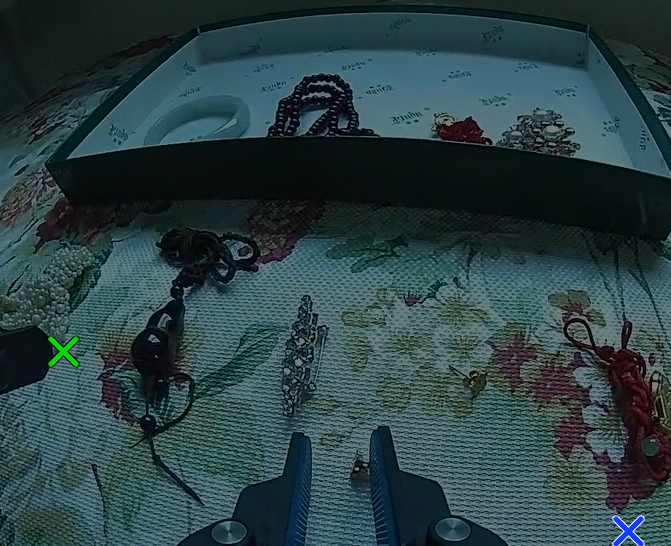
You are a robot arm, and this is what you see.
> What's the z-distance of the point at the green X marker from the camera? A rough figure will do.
171 mm.
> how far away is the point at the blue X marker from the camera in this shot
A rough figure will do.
95 mm.
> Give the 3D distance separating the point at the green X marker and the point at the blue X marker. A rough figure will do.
227 mm.
